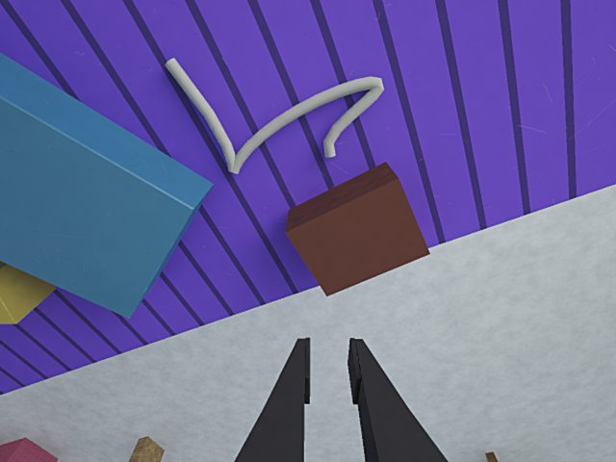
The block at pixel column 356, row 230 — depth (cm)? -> ~19.6 centimetres
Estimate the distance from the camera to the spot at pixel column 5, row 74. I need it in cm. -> ~16.8 centimetres
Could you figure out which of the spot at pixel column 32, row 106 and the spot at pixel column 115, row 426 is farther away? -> The spot at pixel column 115, row 426
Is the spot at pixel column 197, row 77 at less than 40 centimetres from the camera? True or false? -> True
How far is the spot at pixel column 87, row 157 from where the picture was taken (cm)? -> ~16.6 centimetres
